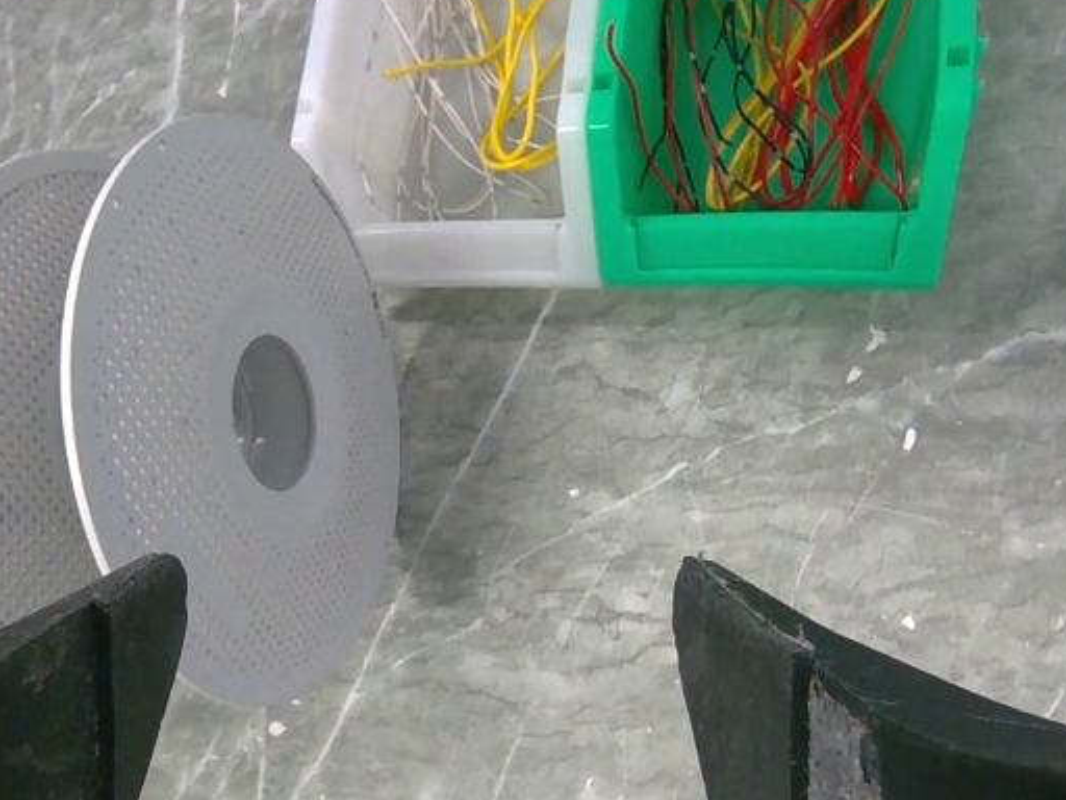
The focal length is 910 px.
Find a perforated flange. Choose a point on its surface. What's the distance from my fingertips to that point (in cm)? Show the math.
Where the fingertips would meet: at (427, 578), depth ≈ 14.9 cm
Perforated flange: at (227, 365), depth ≈ 27.9 cm
Forward = object depth - fingertip depth = 27.9 - 14.9 = 13.0 cm
Right of the fingertips ≈ -6.7 cm
Down from the fingertips ≈ -4.9 cm
Total distance = sqrt(forward^2 + right^2 + down^2) = sqrt(13.0^2 + (-6.7)^2 + (-4.9)^2) = 15.4 cm
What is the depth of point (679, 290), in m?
0.377
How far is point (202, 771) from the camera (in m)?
0.419
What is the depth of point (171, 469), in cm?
25.8
